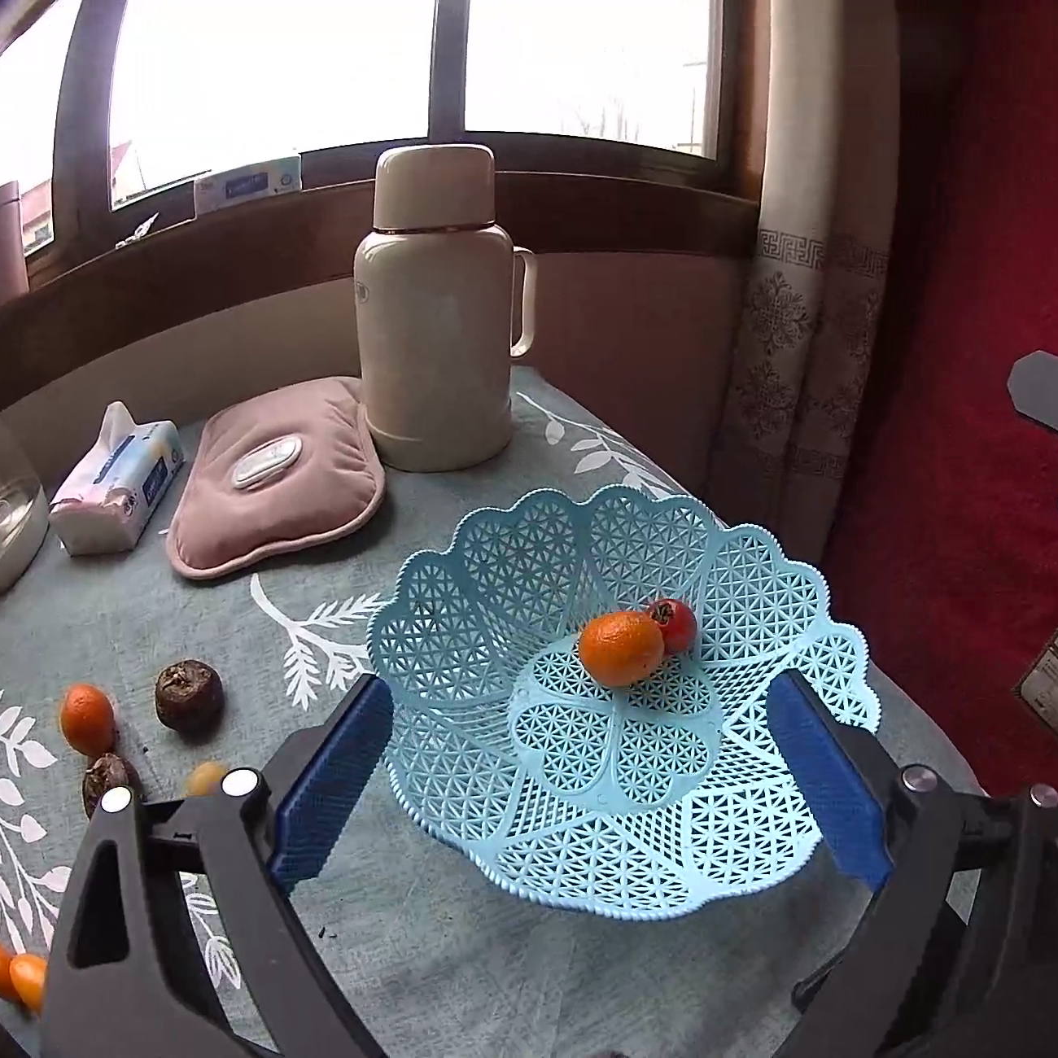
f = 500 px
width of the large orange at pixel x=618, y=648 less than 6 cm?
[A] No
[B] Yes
B
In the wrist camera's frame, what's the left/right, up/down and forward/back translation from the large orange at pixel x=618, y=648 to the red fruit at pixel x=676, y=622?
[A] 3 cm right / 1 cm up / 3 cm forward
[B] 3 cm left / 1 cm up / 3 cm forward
A
